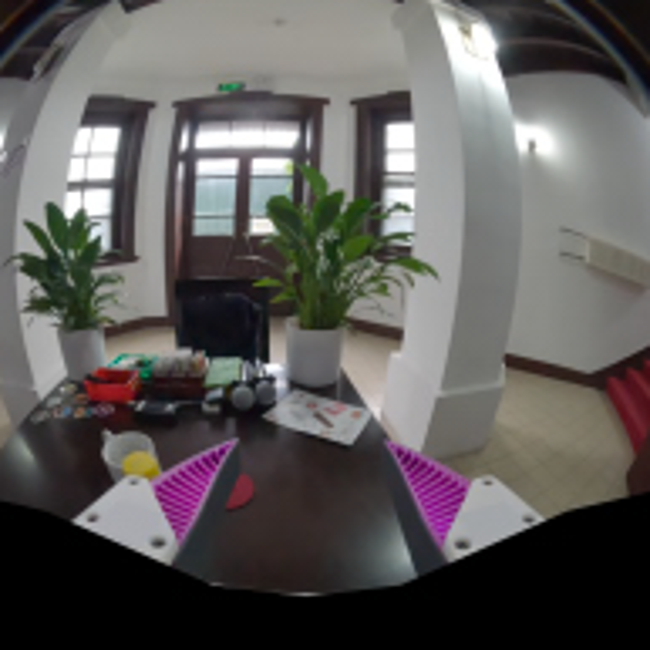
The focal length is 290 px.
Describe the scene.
A dark, glossy table stands in a white-walled room with thick pillars, dark-framed windows and a double door. On it are two leafy plants in white pots, a white cup, a red container, a printed sheet and various small items. A black chair is behind the table, and red steps are partly visible on the right.
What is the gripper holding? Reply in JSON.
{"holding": null}
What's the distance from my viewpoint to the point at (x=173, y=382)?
66 cm
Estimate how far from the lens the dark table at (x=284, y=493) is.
41 cm
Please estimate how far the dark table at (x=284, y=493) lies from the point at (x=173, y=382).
43 cm
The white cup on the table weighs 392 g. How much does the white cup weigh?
392 g
